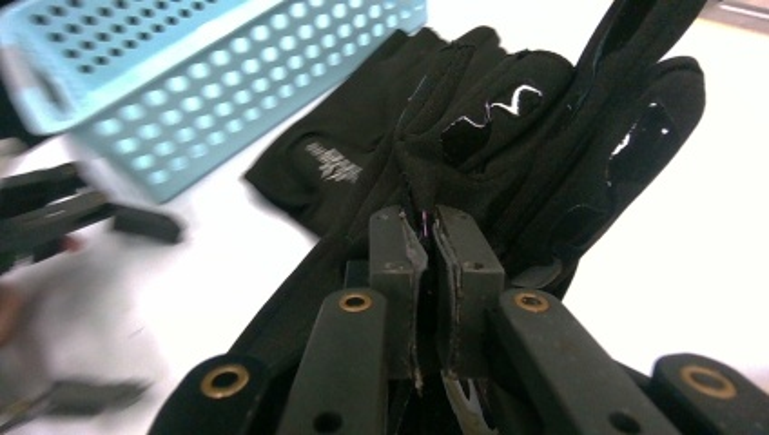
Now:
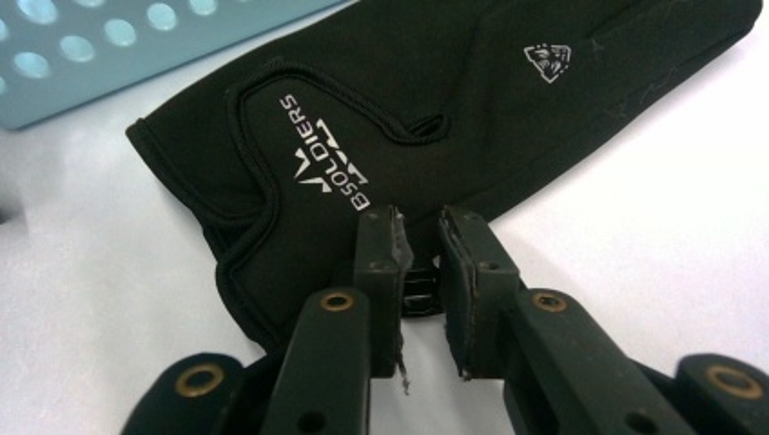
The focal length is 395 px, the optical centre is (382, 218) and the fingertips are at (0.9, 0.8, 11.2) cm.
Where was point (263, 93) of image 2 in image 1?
[299, 145]
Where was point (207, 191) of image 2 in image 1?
[283, 195]
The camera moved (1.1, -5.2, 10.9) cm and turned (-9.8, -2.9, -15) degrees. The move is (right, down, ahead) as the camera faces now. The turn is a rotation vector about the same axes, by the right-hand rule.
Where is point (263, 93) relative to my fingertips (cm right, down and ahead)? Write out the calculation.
Match in image 1: (299, 145)
Lens distortion: small
With the camera's turn undone = (299, 145) rotated by (9.8, 2.9, 15) degrees = (347, 56)
Shift in x = 347 - 263 = 84 px
Pixels from centre = 347 - 382 = -35 px
Depth = (focal length * move right - pixels from centre * move ahead) / shift = (395 * 1.1 - (-35) * 10.9) / 84 = (434.5 - (-381.5)) / 84 = 816 / 84 = 9.7 cm
Right of the camera = (x - centre x) * depth / focal length = (263 - 382) * 9.7 / 395 = -2.9 cm
Down from the camera = (y - centre y) * depth / focal length = (93 - 218) * 9.7 / 395 = -3.1 cm
From the fingertips = (right, down, depth) - fingertips = (-2.9, -3.1, 9.7) - (0.9, 0.8, 11.2) = (-3.8, -3.9, -1.5) cm
Is that point where the fingertips would close? no
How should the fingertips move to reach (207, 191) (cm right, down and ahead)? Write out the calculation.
Match in image 1: (283, 195)
Lens distortion: small
With the camera's turn undone = (283, 195) rotated by (9.8, 2.9, 15) degrees = (320, 104)
Shift in x = 320 - 207 = 113 px
Pixels from centre = 320 - 382 = -62 px
Depth = (focal length * move right - pixels from centre * move ahead) / shift = (395 * 1.1 - (-62) * 10.9) / 113 = (434.5 - (-675.8)) / 113 = 1110.3 / 113 = 9.8 cm
Right of the camera = (x - centre x) * depth / focal length = (207 - 382) * 9.8 / 395 = -4.3 cm
Down from the camera = (y - centre y) * depth / focal length = (191 - 218) * 9.8 / 395 = -0.7 cm
From the fingertips = (right, down, depth) - fingertips = (-4.3, -0.7, 9.8) - (0.9, 0.8, 11.2) = (-5.2, -1.5, -1.4) cm
Is that point where the fingertips would close? no
